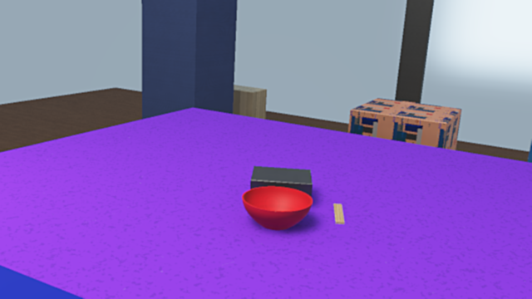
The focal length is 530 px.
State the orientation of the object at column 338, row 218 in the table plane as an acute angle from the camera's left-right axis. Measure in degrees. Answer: 85
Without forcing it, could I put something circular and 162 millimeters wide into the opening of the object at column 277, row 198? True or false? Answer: False.
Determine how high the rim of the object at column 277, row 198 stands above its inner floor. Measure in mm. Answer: 30
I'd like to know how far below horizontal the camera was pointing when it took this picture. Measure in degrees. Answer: 15
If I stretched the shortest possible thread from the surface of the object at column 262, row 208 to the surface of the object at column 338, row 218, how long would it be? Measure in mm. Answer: 45
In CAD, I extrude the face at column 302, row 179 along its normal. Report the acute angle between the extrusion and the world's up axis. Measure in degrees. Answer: 1
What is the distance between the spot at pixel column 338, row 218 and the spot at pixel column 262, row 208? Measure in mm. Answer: 107
